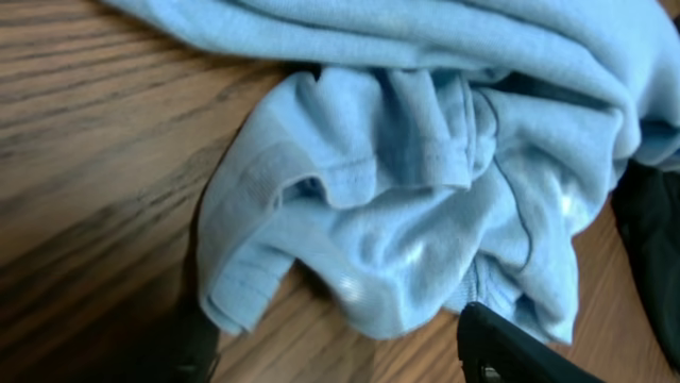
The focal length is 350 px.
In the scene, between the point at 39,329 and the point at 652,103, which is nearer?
the point at 39,329

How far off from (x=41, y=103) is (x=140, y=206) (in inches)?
1.30

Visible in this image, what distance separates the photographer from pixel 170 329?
0.255 feet

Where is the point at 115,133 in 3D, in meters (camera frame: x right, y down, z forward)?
(-0.060, -0.016, 0.091)

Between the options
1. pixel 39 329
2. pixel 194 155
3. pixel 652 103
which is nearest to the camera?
pixel 39 329

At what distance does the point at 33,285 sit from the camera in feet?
0.26

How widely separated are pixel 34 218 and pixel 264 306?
0.195 feet

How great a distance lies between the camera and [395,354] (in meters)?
0.13

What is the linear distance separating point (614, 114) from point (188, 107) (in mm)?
151

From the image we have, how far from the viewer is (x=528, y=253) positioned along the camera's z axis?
13.7 cm

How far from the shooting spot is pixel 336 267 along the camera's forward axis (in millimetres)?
105

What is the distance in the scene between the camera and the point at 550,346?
196 mm

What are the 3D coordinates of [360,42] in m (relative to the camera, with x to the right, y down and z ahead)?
(0.006, -0.046, 0.106)

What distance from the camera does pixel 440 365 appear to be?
145 mm

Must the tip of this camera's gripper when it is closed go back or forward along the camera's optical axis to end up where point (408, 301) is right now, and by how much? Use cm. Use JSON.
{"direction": "forward", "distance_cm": 2.1}

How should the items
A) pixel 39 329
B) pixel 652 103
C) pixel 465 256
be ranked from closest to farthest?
pixel 39 329
pixel 465 256
pixel 652 103

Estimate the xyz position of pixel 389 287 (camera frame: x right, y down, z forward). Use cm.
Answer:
(1.6, 3.1, 11.3)

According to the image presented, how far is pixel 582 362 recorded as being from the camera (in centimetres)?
21.4

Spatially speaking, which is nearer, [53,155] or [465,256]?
[53,155]

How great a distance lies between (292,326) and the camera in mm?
111

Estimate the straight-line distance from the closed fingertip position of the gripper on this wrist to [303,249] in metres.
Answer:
0.02

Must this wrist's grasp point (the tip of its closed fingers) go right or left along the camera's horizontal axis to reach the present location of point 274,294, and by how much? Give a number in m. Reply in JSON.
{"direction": "left", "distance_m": 0.020}

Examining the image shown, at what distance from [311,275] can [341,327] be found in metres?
0.02

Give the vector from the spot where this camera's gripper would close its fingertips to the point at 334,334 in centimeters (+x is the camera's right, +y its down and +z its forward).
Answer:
(-0.1, 1.5, 2.4)

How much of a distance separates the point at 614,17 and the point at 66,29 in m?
0.17

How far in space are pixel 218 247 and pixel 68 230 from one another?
0.04 meters
